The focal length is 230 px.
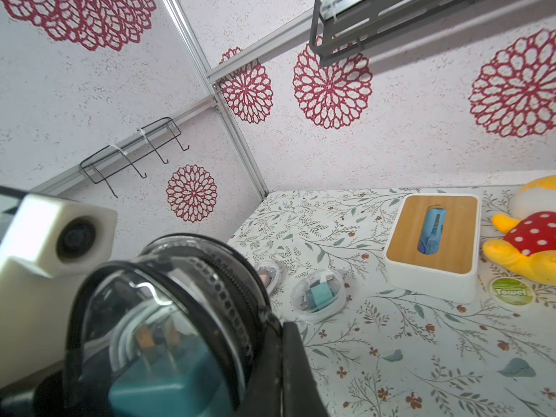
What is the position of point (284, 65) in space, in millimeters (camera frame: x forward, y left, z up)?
(610, -18, 354)

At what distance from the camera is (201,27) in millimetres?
675

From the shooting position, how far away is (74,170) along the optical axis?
510 mm

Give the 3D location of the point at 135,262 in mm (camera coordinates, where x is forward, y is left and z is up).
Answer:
(82, 49, -18)

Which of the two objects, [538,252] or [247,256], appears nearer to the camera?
[538,252]

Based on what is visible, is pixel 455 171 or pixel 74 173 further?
pixel 455 171

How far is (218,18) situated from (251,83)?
170mm

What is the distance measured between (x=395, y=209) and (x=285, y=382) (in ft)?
1.86

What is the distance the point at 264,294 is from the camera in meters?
0.09

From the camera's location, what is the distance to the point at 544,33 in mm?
361

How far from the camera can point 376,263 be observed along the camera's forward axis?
1.520ft

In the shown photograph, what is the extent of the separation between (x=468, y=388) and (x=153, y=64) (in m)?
0.89

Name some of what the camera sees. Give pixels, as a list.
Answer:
- pale pink adapter (269, 276)
- coiled white cable (124, 335)
- teal cube adapter (153, 393)

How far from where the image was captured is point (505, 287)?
1.078ft

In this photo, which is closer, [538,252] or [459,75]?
[538,252]

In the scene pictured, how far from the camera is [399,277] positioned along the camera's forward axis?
0.39 m

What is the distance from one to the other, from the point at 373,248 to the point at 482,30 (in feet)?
1.34

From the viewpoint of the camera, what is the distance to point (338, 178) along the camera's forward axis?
2.415 ft
